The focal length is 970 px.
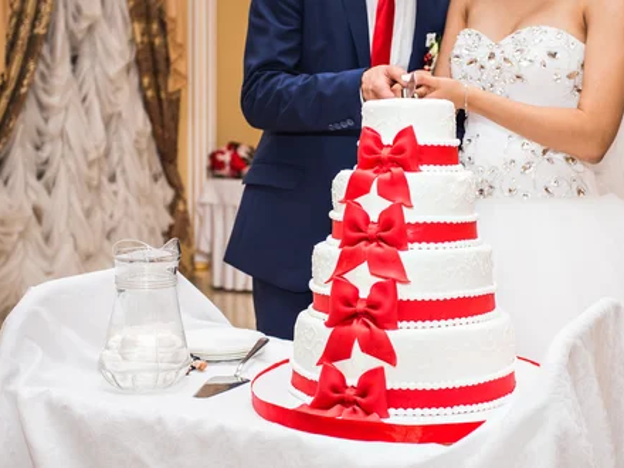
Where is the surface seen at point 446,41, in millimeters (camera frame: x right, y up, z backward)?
(363, 521, -2616)

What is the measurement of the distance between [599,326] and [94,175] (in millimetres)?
6558

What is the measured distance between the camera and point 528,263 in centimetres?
225

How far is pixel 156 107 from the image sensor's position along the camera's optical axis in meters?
8.48

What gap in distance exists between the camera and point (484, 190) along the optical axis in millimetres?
2421

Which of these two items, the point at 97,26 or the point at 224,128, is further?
the point at 224,128

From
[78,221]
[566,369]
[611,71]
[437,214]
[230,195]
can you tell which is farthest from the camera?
[230,195]

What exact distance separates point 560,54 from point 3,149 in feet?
17.5

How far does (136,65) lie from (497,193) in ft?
20.9

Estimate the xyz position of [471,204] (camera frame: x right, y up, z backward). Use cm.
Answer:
(28, 5, -168)

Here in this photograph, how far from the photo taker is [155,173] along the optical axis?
28.4ft

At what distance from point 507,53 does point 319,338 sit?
1168 mm

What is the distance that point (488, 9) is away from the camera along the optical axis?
2578 millimetres

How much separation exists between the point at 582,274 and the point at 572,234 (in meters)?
0.11

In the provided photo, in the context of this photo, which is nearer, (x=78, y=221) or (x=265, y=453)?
(x=265, y=453)

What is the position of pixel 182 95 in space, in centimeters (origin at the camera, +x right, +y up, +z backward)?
(-121, 129, -908)

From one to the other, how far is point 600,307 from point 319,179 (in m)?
1.23

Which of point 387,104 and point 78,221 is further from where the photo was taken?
point 78,221

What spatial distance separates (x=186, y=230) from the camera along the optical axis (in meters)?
8.91

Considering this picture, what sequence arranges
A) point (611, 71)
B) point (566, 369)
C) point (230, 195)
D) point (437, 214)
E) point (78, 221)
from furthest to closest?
point (230, 195) > point (78, 221) > point (611, 71) > point (437, 214) > point (566, 369)

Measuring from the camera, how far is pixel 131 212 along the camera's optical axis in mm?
8092

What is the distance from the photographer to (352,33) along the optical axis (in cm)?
253

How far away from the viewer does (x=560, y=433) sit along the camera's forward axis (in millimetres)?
1214
